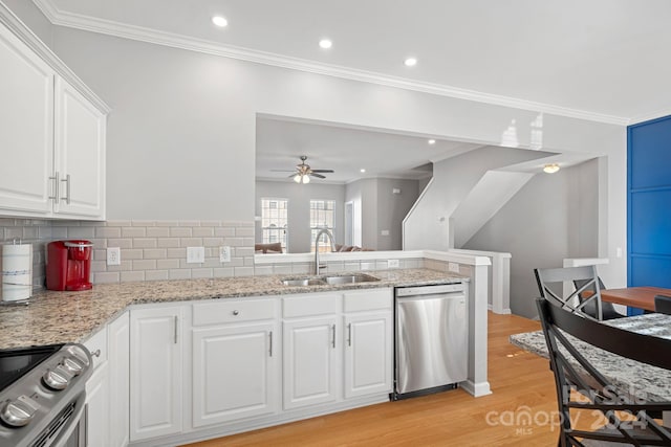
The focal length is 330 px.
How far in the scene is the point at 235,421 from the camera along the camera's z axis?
2.10 meters

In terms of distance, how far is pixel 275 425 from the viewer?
7.36ft

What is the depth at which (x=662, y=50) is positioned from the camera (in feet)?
8.30

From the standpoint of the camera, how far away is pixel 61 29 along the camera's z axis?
7.25 feet

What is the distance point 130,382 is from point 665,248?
5233 millimetres

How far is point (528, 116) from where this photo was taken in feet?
11.8

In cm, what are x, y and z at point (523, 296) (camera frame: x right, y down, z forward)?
(316, 123, 553)

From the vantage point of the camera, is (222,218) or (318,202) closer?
(222,218)

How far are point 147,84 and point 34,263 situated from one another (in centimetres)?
139

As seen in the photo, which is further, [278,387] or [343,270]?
[343,270]

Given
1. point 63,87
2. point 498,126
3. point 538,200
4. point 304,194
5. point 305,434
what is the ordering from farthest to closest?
point 304,194 > point 538,200 > point 498,126 > point 305,434 > point 63,87

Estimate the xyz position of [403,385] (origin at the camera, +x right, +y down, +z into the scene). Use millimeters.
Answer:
(520, 1249, 2531)

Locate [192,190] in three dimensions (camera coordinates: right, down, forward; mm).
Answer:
(-1080, -253, 2484)

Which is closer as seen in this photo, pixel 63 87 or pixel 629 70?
pixel 63 87

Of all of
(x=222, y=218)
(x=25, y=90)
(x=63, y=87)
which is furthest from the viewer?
(x=222, y=218)

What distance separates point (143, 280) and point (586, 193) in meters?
5.23

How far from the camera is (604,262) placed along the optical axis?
399 cm

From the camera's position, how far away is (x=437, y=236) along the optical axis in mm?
6008

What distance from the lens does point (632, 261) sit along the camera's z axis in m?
3.98

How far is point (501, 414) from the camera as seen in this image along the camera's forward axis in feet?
7.91

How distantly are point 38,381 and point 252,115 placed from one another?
214cm

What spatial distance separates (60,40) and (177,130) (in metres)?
0.90

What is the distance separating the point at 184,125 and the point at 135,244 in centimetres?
94
